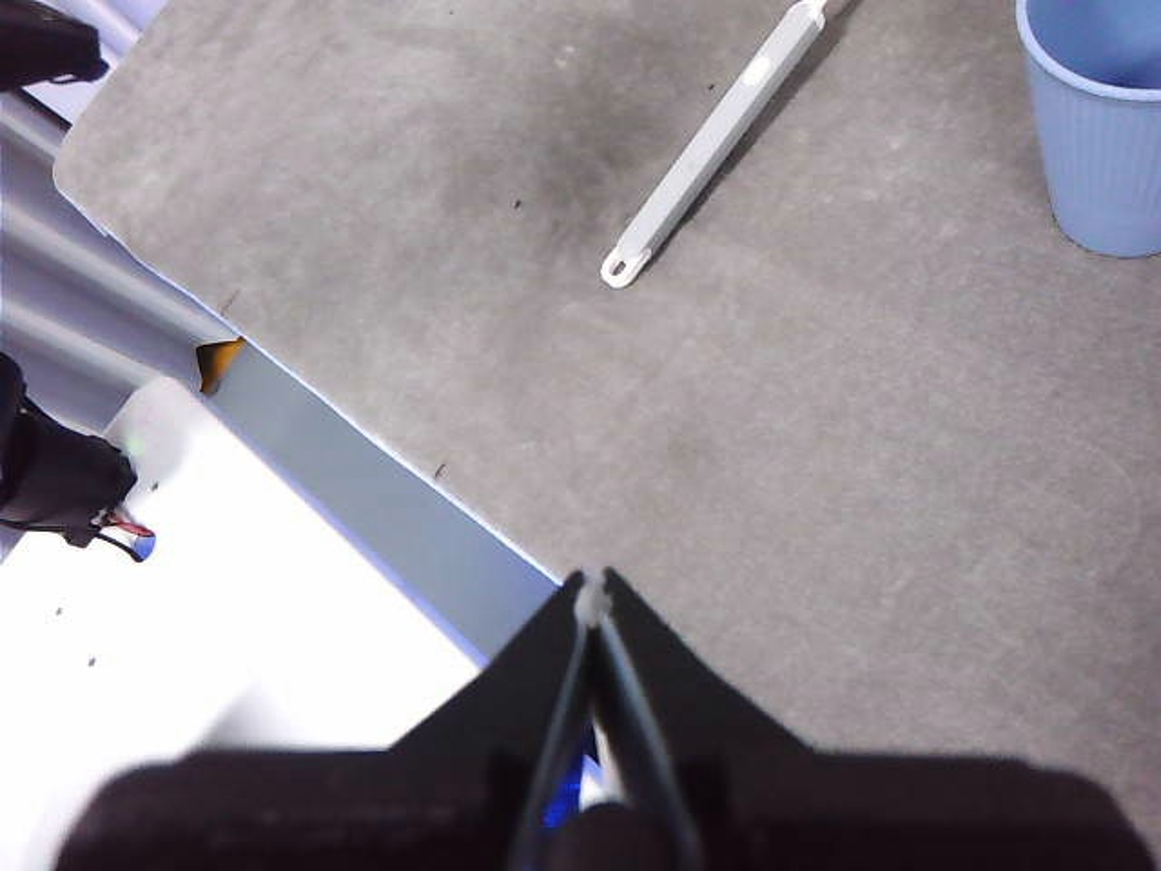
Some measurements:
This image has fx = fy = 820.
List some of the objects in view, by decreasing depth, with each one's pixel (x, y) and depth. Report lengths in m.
1. white utensil handle: [757, 95], 0.388 m
2. blue plastic cup: [1094, 66], 0.302 m

